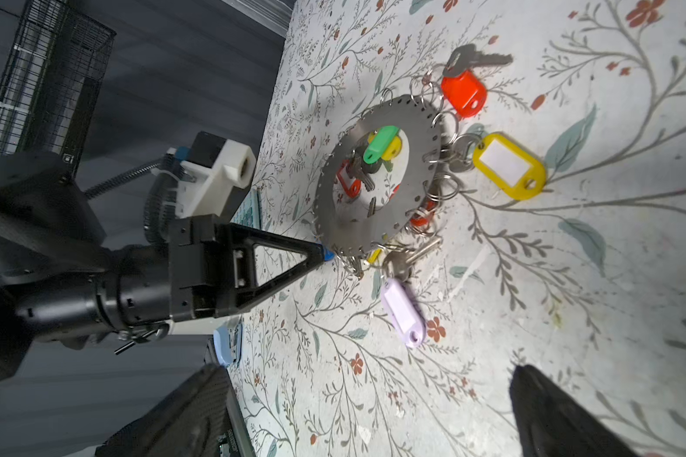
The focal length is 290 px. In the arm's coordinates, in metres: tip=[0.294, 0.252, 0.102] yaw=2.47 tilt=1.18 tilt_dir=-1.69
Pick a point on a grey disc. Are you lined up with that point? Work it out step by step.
Grey disc: at (347, 237)
Where the gripper would land, going straight down: (509, 371)
Offset right in the picture ≈ -0.116 m
Offset up in the picture ≈ 0.096 m
Picture right, in the arm's axes = (cos(yaw), sin(yaw)) = (cos(2.47), sin(2.47)) = (-0.783, 0.622)
Picture up, in the arm's axes = (-sin(yaw), cos(yaw)) = (-0.622, -0.783)
Move = offset right · picture right + offset up · picture up = -0.116 · (-0.783, 0.622) + 0.096 · (-0.622, -0.783) = (0.031, -0.147) m
Goal = tip + move = (0.294, 0.252) + (0.031, -0.147) = (0.325, 0.105) m
Length of the move = √(0.031² + (-0.147)²) = 0.150 m
Lined up (within 0.02 m)? 0.150 ≥ 0.02, so no
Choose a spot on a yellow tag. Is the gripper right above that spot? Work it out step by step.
Yellow tag: at (502, 159)
Where the gripper would land, going straight down: (509, 371)
Offset right in the picture ≈ 0.021 m, ignoring height (the point only appears left of the landing spot because of the viewpoint)
Offset up in the picture ≈ 0.104 m
Picture right, in the arm's axes = (cos(yaw), sin(yaw)) = (cos(2.47), sin(2.47)) = (-0.783, 0.622)
Picture up, in the arm's axes = (-sin(yaw), cos(yaw)) = (-0.622, -0.783)
Move = offset right · picture right + offset up · picture up = 0.021 · (-0.783, 0.622) + 0.104 · (-0.622, -0.783) = (-0.081, -0.068) m
Goal = tip + move = (0.294, 0.252) + (-0.081, -0.068) = (0.213, 0.184) m
Length of the move = √((-0.081)² + (-0.068)²) = 0.106 m
Lined up (within 0.02 m)? 0.106 ≥ 0.02, so no
